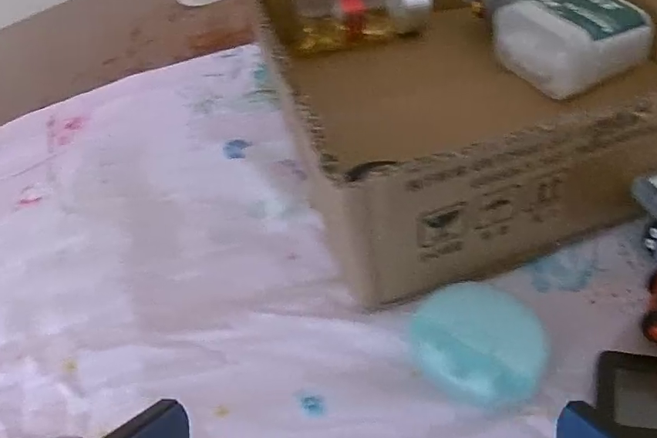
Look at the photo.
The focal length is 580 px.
Which way should the gripper drift, right or left, to bump into the open cardboard box @ x=534, y=183?
right
Is a small rightward camera yaw a good way to centre the open cardboard box @ x=534, y=183?
yes
